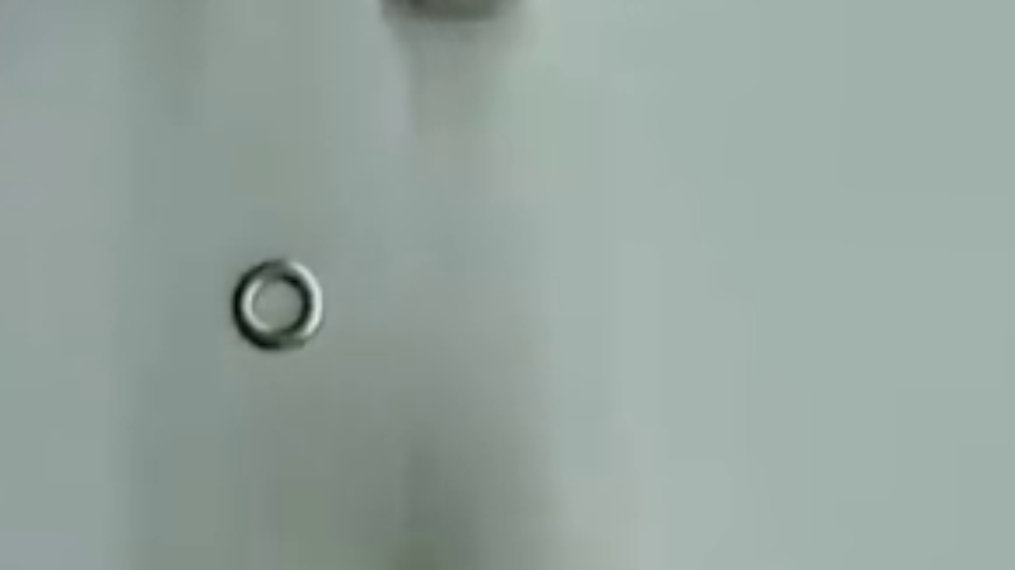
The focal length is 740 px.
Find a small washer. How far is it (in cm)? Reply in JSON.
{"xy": [274, 278], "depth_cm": 15.8}
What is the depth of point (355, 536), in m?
0.150
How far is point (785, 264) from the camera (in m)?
0.162
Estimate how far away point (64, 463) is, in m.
0.151
